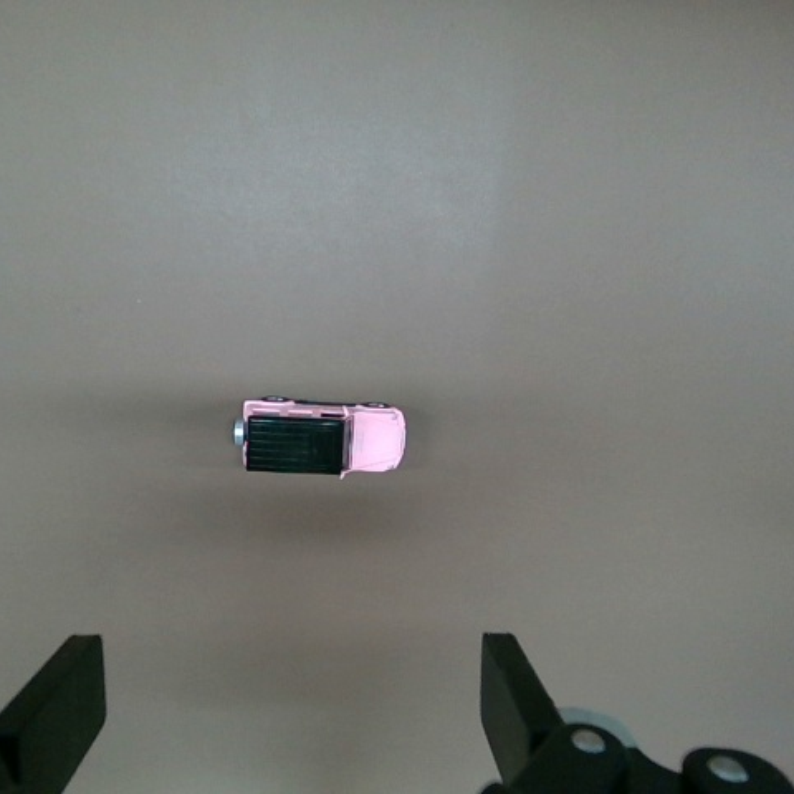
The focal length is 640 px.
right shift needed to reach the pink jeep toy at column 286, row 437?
no
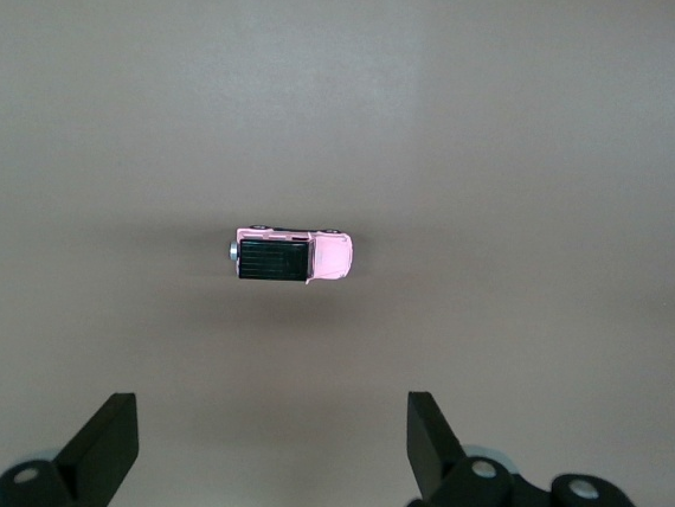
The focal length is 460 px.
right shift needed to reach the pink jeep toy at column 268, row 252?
no
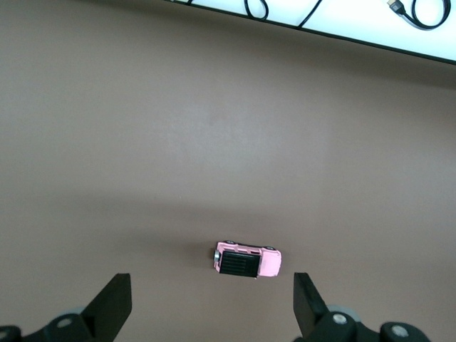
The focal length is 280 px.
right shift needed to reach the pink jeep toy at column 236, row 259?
yes
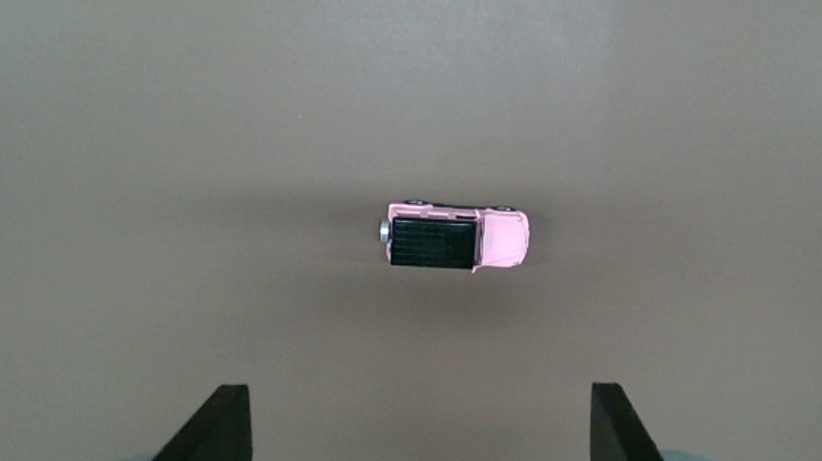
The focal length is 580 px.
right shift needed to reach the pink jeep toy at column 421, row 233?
no
